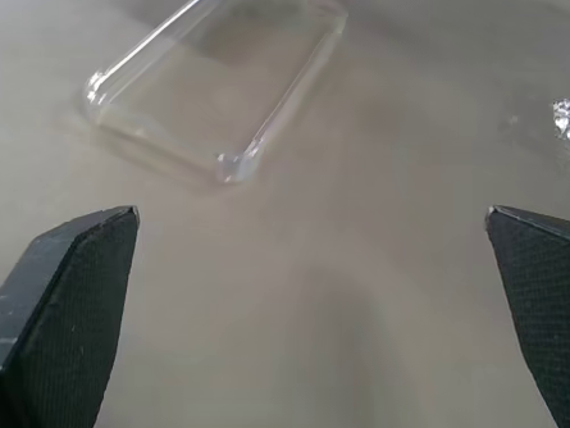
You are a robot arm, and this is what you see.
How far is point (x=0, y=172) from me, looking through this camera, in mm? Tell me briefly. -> From where the picture was taken, point (x=0, y=172) is about 137 mm away.
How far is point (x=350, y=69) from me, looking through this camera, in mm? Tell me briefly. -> From where the picture was taken, point (x=350, y=69) is about 207 mm away.
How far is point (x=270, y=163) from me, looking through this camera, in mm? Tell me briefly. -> From where the picture was taken, point (x=270, y=163) is about 164 mm away.
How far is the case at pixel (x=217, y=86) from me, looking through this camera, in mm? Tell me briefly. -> From where the picture was taken, the case at pixel (x=217, y=86) is about 182 mm away.
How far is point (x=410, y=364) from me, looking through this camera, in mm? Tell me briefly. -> From where the picture was taken, point (x=410, y=364) is about 128 mm away.
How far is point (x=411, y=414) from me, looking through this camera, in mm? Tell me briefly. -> From where the picture was taken, point (x=411, y=414) is about 119 mm away.
